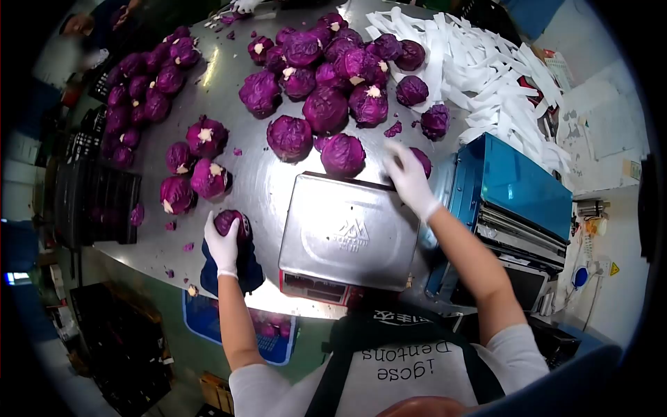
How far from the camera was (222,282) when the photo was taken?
0.42 metres

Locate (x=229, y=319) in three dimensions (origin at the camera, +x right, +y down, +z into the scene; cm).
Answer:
(-20.7, 22.6, 36.1)

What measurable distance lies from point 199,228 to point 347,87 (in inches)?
23.80

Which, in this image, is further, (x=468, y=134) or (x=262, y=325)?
(x=262, y=325)

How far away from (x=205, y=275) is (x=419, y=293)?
25.70 inches

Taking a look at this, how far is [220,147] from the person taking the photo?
1.888 feet

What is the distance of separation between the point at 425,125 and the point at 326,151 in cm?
30.7

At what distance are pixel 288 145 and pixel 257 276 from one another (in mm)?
363

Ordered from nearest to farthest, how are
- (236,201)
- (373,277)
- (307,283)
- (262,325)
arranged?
(373,277) → (307,283) → (236,201) → (262,325)

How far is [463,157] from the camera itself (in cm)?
53.7

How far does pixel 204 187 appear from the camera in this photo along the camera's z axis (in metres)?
0.49

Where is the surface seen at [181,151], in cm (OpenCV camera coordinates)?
(-44.4, -17.1, 50.7)

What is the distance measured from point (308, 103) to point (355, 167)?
0.666 ft

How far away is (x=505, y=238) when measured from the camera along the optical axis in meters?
0.37

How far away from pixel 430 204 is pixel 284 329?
95.7cm

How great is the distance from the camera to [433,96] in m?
0.54

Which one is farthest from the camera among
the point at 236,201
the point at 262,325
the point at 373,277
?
the point at 262,325

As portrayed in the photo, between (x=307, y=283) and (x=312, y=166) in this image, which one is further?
(x=312, y=166)

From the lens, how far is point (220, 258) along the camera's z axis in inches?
17.41

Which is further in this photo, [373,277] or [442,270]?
[442,270]

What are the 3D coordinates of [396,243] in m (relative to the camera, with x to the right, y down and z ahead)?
(0.145, 0.076, 0.453)

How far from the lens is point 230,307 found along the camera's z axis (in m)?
0.38

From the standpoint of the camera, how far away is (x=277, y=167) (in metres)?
0.58
